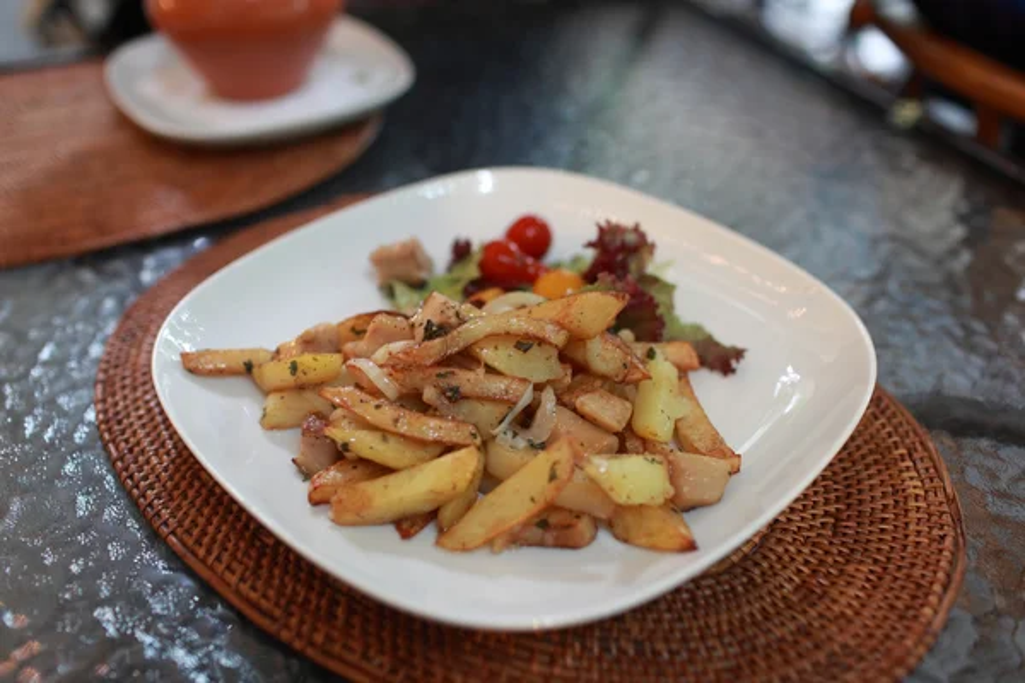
Q: Tell me the distance between the pile of fried potatoes located at (x=494, y=426) and the fried potato wedge located at (x=479, y=333). Give it in inches. Return JSON.
A: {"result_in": 1.4}
Q: Next: the white saucer or the red cherry tomato located at (x=508, y=265), which is closer to the camera? Return JSON.
A: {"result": "red cherry tomato"}
Q: Distance, the white saucer located at (x=224, y=122) to the woven rattan placemat located at (x=704, y=630)? Give it in inches. Return JSON.
A: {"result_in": 16.6}
Q: What's the distance from my viewpoint to the woven rattan placemat located at (x=704, y=630)? Give it in inches. Return JSON.
A: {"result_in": 14.2}
Q: Work out how far the pile of fried potatoes is from the camera's viewpoint. Give it in inches. Return JSON.
A: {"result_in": 15.5}
Q: Taking 40 in as the threshold, is the fried potato wedge located at (x=479, y=333) beyond it from the camera? Return JSON.
A: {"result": false}
Q: More than 30 in between the camera and the surface at (x=140, y=415)? Return JSON.
A: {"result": false}
